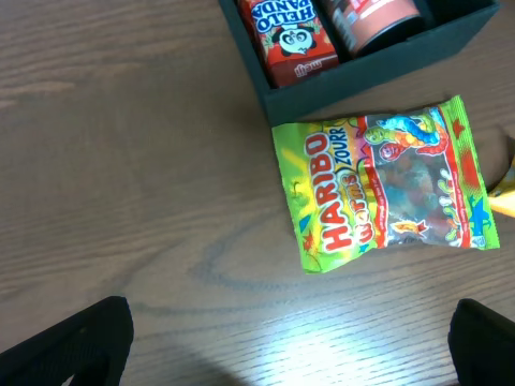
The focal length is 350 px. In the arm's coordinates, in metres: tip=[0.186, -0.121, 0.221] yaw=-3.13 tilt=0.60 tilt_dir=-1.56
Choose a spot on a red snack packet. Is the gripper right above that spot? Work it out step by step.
Red snack packet: pixel (298, 54)
Going straight down, the gripper lands at: (286, 264)
Error right in the image ≈ 0.008 m
Error up in the image ≈ 0.177 m
Image right, in the arm's axes = (cos(yaw), sin(yaw)) = (cos(-3.13), sin(-3.13)) = (-1.000, -0.012)
Image up, in the arm's axes = (-sin(yaw), cos(yaw)) = (0.012, -1.000)
Move = error right * image right + error up * image up = 0.008 * (-1.000, -0.012) + 0.177 * (0.012, -1.000) = (-0.006, -0.177) m
Goal = tip + move = (0.186, -0.121) + (-0.006, -0.177) = (0.180, -0.298) m
Distance to move = sqrt((-0.006)^2 + (-0.177)^2) = 0.177 m
Lined up (within 0.02 m)? 0.177 >= 0.02, so no
